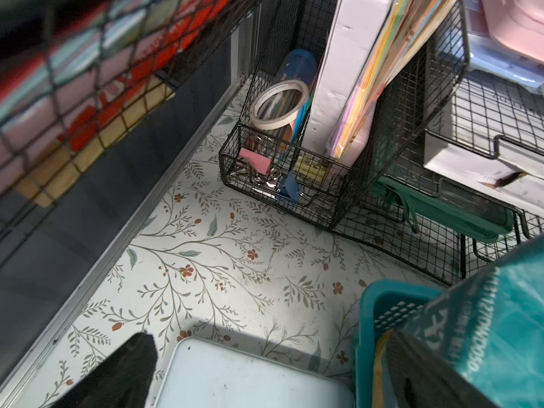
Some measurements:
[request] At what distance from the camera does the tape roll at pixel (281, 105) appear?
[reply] Roughly 0.378 m
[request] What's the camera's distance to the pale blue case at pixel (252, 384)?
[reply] Roughly 0.265 m
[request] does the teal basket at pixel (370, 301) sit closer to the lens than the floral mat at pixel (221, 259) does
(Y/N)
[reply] Y
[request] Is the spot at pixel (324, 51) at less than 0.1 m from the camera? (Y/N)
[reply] N
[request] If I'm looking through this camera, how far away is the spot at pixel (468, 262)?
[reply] Roughly 0.398 m
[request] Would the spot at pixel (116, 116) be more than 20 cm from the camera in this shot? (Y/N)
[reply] N
